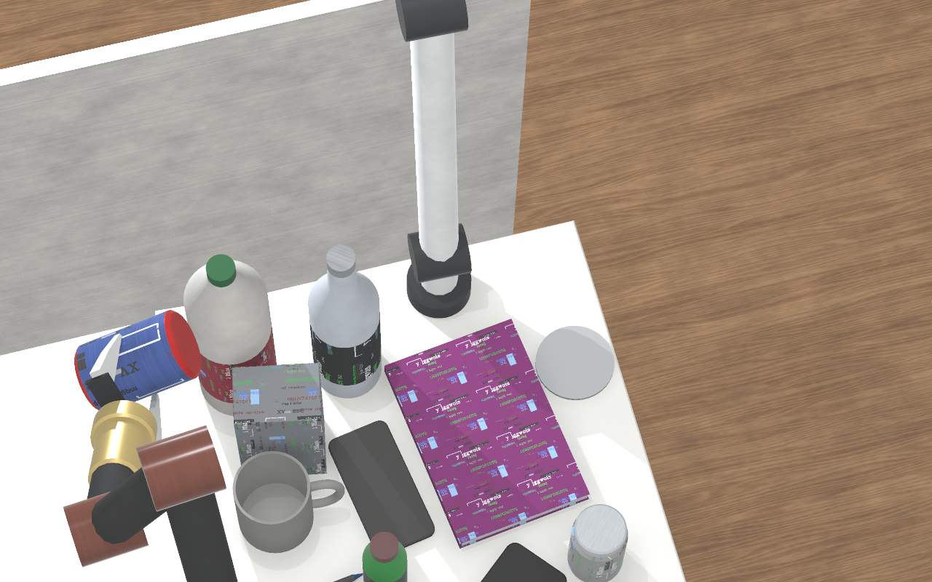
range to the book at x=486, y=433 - 301 cm
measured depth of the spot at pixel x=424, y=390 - 303 cm
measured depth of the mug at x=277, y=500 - 299 cm
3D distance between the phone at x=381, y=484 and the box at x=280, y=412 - 19 cm
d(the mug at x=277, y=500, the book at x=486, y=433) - 24 cm
